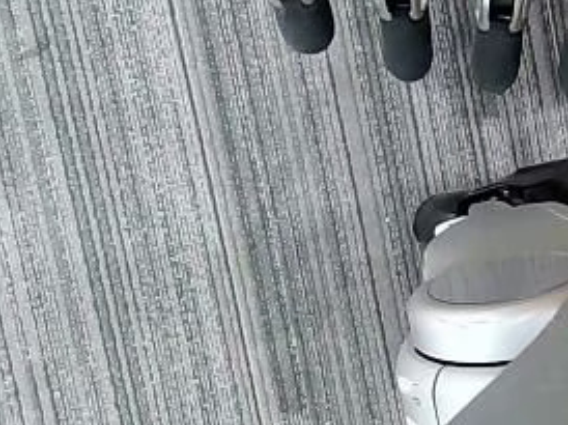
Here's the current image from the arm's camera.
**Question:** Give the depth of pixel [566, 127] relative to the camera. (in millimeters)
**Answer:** It's about 521 millimeters away.

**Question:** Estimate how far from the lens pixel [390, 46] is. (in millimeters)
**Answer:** Estimated at 193 millimeters.

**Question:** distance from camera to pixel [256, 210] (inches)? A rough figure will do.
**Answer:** That's 23 inches.

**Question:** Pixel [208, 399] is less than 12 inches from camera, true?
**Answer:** Nope.

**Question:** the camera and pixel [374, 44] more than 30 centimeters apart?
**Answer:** Yep.

